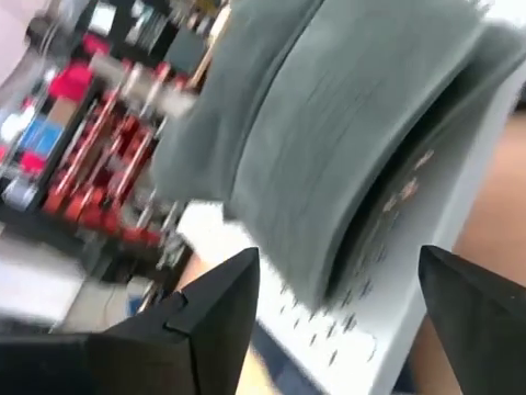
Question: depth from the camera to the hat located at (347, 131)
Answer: It's roughly 13.9 centimeters from the lens.

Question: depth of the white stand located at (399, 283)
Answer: It's roughly 13.9 centimeters from the lens.

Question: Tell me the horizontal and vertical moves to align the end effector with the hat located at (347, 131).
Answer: Move 0.7 centimeters right and 3.2 centimeters up to align with the hat located at (347, 131).

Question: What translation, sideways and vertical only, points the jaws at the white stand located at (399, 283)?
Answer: Adjust 2.7 centimeters right and 2.4 centimeters down.

